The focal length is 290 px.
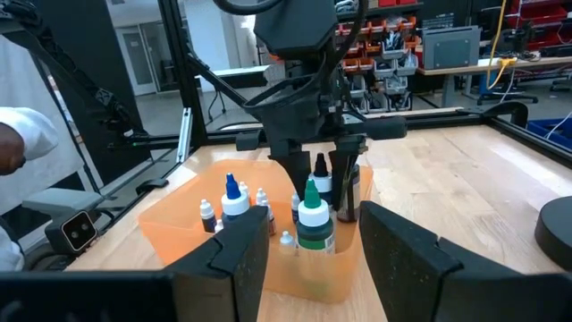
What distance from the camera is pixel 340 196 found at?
0.314m

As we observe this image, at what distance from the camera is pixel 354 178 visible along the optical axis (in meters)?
0.355

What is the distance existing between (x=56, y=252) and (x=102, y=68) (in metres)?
2.532

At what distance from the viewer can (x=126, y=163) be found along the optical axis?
268.9 cm

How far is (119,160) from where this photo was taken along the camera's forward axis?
8.551 feet

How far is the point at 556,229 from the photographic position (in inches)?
11.71

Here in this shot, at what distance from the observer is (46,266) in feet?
1.258

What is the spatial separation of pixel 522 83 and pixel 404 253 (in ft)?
14.088

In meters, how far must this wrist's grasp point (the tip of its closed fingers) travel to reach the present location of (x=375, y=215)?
0.026

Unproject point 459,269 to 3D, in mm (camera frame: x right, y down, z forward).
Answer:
(35, 22, 58)

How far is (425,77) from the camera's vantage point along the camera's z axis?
2115mm

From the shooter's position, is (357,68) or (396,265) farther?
(357,68)

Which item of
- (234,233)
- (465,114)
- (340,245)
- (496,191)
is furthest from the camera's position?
(465,114)

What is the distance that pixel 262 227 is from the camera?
0.083 meters

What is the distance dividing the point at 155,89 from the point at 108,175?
197.0cm

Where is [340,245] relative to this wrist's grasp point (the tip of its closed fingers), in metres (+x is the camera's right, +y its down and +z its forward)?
(0.054, 0.082, 0.239)

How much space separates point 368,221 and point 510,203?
0.408 meters

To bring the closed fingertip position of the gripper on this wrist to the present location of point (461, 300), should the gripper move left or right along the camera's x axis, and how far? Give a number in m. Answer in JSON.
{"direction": "right", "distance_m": 0.022}

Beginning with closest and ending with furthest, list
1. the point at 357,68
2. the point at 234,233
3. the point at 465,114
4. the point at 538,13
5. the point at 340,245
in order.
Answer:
the point at 234,233 → the point at 340,245 → the point at 465,114 → the point at 357,68 → the point at 538,13

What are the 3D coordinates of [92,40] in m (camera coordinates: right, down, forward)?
(-1.566, -0.980, 2.319)

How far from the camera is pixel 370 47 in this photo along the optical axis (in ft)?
6.283

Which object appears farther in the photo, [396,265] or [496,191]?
[496,191]

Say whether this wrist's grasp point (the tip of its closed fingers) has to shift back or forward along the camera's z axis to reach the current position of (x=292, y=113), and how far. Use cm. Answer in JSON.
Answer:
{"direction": "forward", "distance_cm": 13.6}

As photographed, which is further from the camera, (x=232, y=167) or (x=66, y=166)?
(x=66, y=166)

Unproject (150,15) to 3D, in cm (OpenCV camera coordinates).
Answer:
(-177.4, -191.3, 375.7)

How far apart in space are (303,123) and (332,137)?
62 mm

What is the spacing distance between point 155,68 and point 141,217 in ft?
13.925
